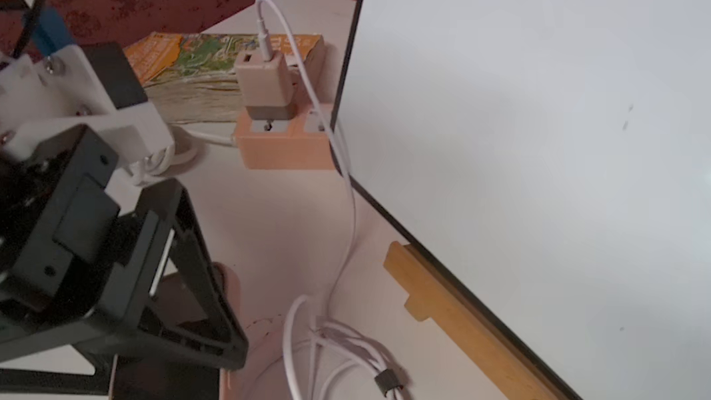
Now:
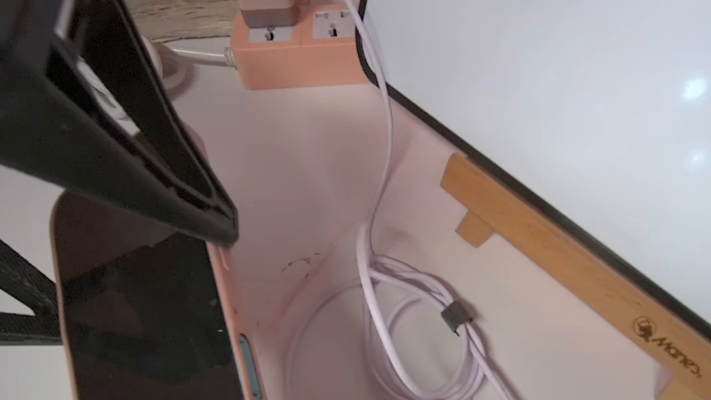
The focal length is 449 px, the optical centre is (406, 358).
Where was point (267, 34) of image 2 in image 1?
[266, 125]
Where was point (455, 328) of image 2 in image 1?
[385, 392]
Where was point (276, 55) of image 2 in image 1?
[271, 143]
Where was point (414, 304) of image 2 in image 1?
[352, 368]
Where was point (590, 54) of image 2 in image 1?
[497, 173]
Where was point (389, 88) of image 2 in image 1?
[352, 180]
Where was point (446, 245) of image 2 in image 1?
[394, 317]
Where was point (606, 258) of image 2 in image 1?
[514, 343]
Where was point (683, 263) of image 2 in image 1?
[572, 355]
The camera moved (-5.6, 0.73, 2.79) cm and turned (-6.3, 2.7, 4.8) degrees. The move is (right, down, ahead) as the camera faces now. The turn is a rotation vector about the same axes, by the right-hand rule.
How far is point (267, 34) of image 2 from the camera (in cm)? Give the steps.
Same point in image 1: (266, 125)
Lens distortion: small, but non-square pixels can throw off triangulation
Depth ≈ 35.4 cm
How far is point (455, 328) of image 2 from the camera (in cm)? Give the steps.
Same point in image 1: (385, 392)
Lens distortion: small
Without the rotation = (385, 392) rotated by (6.3, -2.7, -4.8) degrees = (365, 345)
Disparity in x = 365 - 455 = -90 px
Pixels from centre = 365 - 406 = -41 px
Depth = (focal length × move right - pixels from centre × move ahead) / disparity = (449 × (-5.6) - (-41) × 2.79) / (-90) = (-2514.4 - (-114.39)) / (-90) = -2400.01 / (-90) = 26.7 cm
